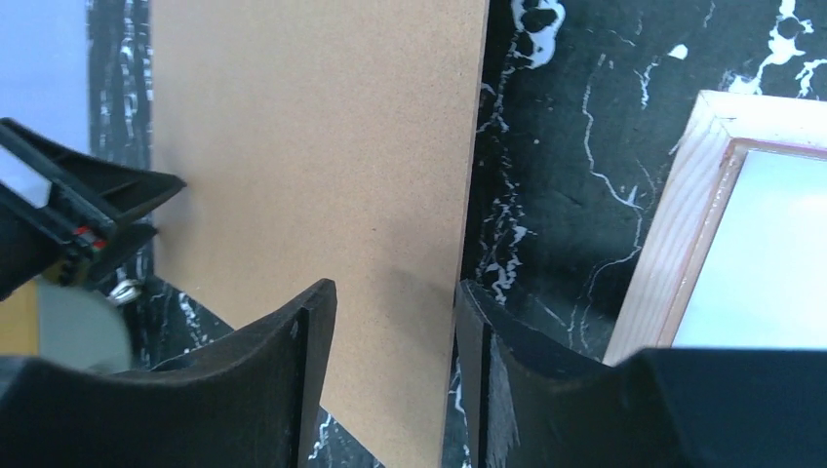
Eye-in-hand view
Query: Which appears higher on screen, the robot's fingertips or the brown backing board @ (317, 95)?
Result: the brown backing board @ (317, 95)
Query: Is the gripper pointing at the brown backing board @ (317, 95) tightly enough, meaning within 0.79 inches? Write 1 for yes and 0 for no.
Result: 0
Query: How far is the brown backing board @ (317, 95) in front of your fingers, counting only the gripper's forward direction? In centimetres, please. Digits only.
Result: 14.0
